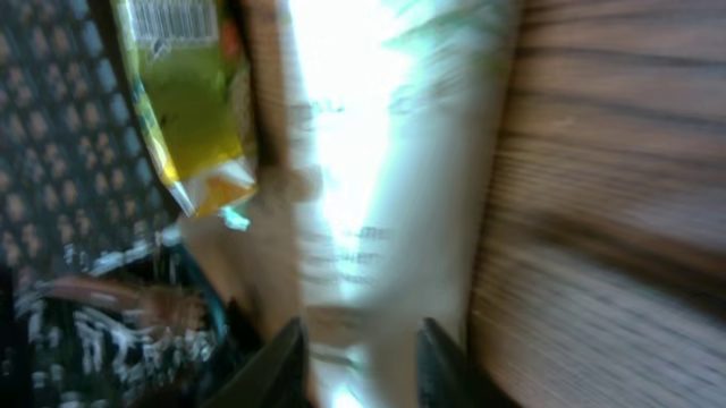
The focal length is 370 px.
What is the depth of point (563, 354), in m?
0.106
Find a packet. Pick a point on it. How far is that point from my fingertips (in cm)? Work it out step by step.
Where the fingertips would meet: pixel (358, 337), depth ≈ 9.5 cm
Packet: pixel (185, 60), depth ≈ 17.7 cm
Ahead = object depth - fingertip depth = 17.7 - 9.5 = 8.2 cm
Right of the fingertips ≈ -8.4 cm
Down from the fingertips ≈ -10.4 cm
Total distance = √(ahead² + right² + down²) = √(8.2² + (-8.4)² + (-10.4)²) = 15.7 cm
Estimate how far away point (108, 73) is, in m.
0.393
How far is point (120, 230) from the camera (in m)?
0.422
